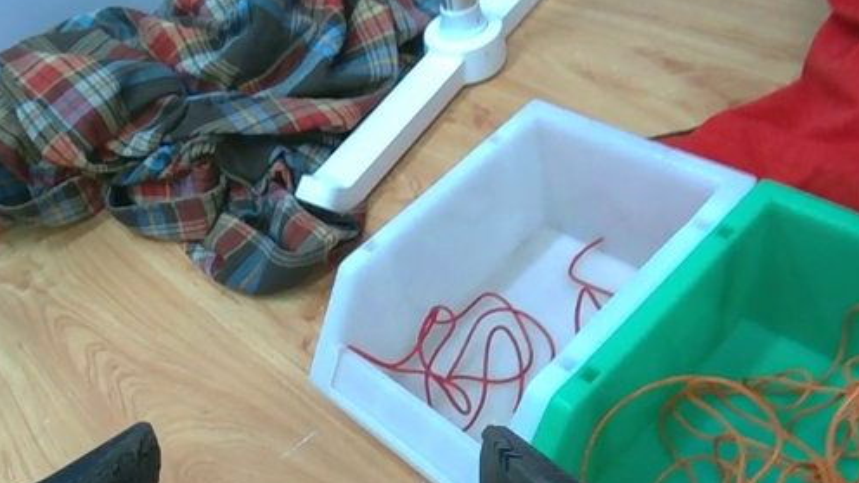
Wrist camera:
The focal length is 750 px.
Q: Someone directly behind the camera, looking where it looks, wants to face the plaid cloth at 155,118. Should they turn left or right?
A: left
Q: Which side of the image, right or left, is farther from the white bin at 563,184?
A: left
